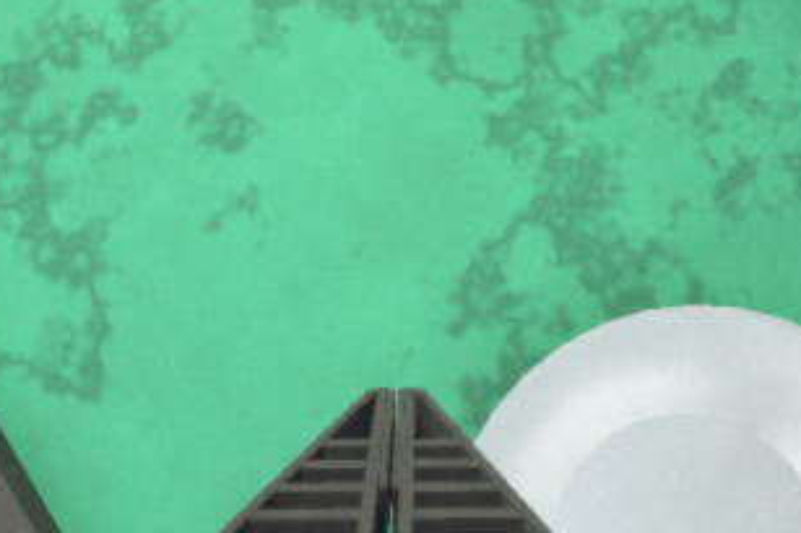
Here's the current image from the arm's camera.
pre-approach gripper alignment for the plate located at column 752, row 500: right 0.113 m / down 0.073 m
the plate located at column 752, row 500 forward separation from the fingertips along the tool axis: 0.072 m
